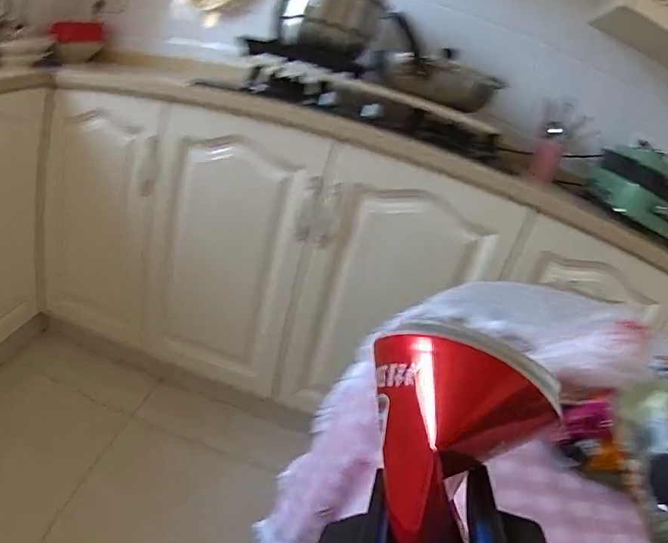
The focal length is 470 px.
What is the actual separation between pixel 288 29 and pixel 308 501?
1.071 m

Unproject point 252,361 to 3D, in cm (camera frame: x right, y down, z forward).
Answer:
(-20.5, 21.6, 113.4)

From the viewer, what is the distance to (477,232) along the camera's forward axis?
0.898m

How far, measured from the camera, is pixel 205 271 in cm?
107.9

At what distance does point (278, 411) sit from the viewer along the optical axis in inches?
46.84

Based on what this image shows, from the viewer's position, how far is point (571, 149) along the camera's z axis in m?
1.267

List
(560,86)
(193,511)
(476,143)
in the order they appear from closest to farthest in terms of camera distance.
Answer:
(193,511) → (476,143) → (560,86)

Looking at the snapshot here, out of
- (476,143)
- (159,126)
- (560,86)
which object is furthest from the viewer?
(560,86)

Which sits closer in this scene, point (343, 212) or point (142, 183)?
point (343, 212)

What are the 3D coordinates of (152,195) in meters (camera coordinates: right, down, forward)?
(-0.432, -0.192, 1.045)

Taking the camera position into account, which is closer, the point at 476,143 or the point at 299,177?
the point at 299,177

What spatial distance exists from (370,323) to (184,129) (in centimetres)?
60.3

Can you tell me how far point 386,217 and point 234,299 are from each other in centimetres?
40.6

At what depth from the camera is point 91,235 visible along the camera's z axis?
112.8cm

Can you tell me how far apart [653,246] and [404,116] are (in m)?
0.657

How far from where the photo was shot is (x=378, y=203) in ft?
3.052

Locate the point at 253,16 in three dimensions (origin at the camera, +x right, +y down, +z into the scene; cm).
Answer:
(-30.5, -86.1, 139.4)

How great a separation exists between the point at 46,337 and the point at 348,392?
129.8 centimetres

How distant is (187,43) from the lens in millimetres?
1472

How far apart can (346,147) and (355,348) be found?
44.7 centimetres

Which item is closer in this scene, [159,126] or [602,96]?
[159,126]

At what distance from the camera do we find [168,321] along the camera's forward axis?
115.8cm

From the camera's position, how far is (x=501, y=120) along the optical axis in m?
1.310
